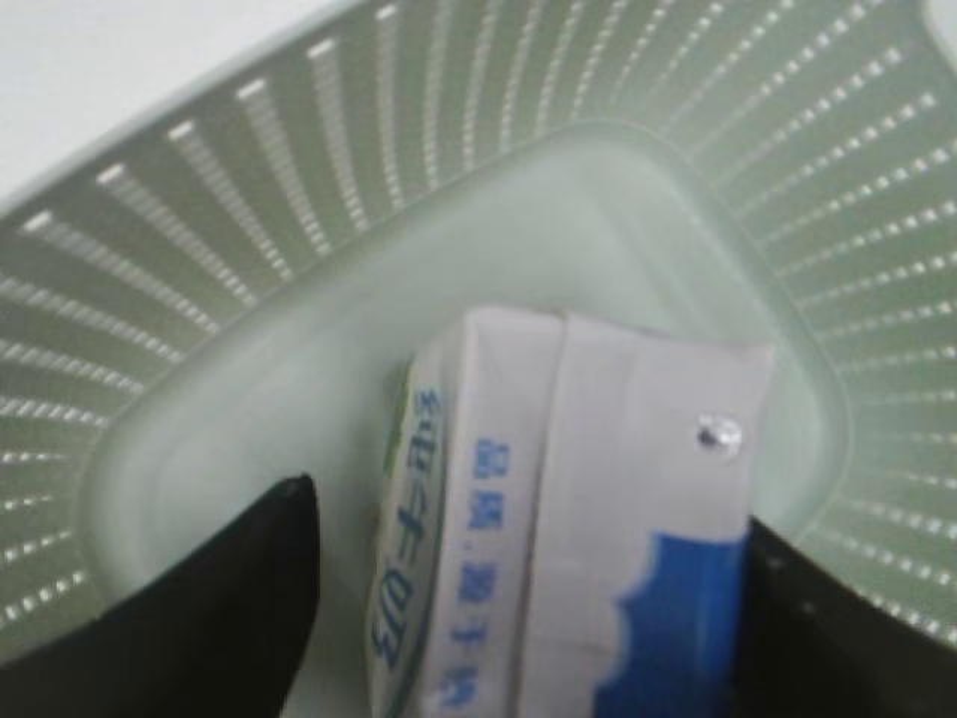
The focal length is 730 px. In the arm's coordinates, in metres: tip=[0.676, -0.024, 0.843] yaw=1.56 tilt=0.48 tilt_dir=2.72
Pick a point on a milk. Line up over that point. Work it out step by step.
Milk: at (568, 510)
Spot straight below the gripper: (496, 536)
Gap right in the picture ≈ -0.001 m
Gap up in the picture ≈ 0.011 m
Picture right, in the arm's axes = (cos(yaw), sin(yaw)) = (cos(1.56), sin(1.56)) = (0.011, 1.000)
Picture up, in the arm's axes = (-sin(yaw), cos(yaw)) = (-1.000, 0.011)
Move = gap right · picture right + gap up · picture up = -0.001 · (0.011, 1.000) + 0.011 · (-1.000, 0.011) = (-0.011, -0.001) m
Goal = tip + move = (0.676, -0.024) + (-0.011, -0.001) = (0.665, -0.025) m
Length of the move = √((-0.011)² + (-0.001)²) = 0.011 m
Lined up before the move (within 0.02 m)? 0.011 < 0.02, so yes
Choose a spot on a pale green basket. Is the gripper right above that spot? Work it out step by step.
Pale green basket: at (226, 269)
Spot straight below the gripper: (496, 536)
Gap right in the picture ≈ -0.050 m
Gap up in the picture ≈ 0.049 m
Picture right, in the arm's axes = (cos(yaw), sin(yaw)) = (cos(1.56), sin(1.56)) = (0.011, 1.000)
Picture up, in the arm's axes = (-sin(yaw), cos(yaw)) = (-1.000, 0.011)
Move = gap right · picture right + gap up · picture up = -0.050 · (0.011, 1.000) + 0.049 · (-1.000, 0.011) = (-0.050, -0.049) m
Goal = tip + move = (0.676, -0.024) + (-0.050, -0.049) = (0.626, -0.073) m
Length of the move = √((-0.050)² + (-0.049)²) = 0.070 m
Lined up (within 0.02 m)? 0.070 ≥ 0.02, so no
